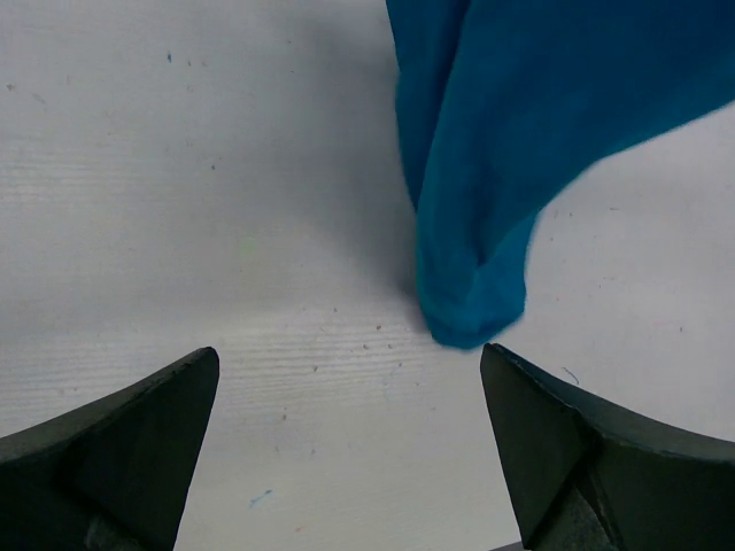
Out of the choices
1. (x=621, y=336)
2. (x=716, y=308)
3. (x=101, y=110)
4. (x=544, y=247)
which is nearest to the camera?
(x=101, y=110)

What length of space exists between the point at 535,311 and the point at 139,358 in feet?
0.92

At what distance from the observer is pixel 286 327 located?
282mm

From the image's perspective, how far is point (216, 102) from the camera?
0.26 meters

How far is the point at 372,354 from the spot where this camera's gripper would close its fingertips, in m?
0.16

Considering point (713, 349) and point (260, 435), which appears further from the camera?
point (713, 349)

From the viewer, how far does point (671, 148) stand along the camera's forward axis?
15.50 inches

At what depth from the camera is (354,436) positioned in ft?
1.00

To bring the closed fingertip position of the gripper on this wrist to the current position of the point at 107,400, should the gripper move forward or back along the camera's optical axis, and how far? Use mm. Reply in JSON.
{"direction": "back", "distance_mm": 49}

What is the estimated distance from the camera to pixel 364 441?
308 mm

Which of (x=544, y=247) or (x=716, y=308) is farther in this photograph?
(x=716, y=308)

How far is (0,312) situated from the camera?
0.23 m

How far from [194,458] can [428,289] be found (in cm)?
19.4

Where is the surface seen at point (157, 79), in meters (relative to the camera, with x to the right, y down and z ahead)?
(-0.121, -0.111, 0.246)

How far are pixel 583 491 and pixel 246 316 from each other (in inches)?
8.88

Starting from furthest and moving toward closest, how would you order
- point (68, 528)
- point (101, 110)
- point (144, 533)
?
point (101, 110), point (144, 533), point (68, 528)

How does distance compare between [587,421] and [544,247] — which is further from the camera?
[544,247]

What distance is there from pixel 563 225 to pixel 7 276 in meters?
0.37

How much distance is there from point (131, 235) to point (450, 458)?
0.866 feet

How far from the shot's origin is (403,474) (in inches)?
12.62

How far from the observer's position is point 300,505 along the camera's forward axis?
0.29 metres

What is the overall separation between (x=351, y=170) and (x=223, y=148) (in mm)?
80

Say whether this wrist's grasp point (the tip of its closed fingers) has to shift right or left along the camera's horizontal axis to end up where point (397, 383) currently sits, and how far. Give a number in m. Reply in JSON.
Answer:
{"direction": "right", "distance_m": 0.024}

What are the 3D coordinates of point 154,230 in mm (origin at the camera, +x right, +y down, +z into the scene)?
(-125, -28, 252)

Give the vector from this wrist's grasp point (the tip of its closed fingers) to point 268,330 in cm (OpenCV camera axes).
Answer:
(-5.8, 0.7, 13.0)

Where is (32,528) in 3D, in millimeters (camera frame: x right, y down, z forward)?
(-51, 37, 66)

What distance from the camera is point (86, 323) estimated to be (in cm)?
24.3
